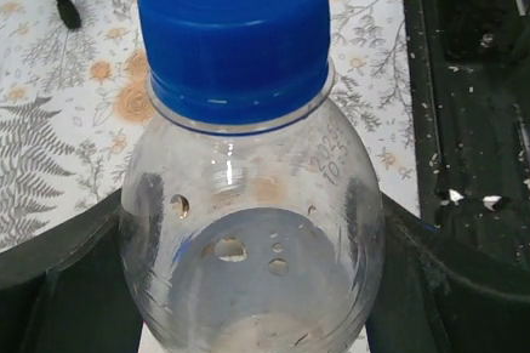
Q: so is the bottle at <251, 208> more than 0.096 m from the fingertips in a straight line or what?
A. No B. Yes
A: A
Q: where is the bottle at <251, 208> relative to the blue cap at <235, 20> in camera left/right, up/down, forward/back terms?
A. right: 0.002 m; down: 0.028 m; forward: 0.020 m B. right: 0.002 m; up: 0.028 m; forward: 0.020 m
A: A
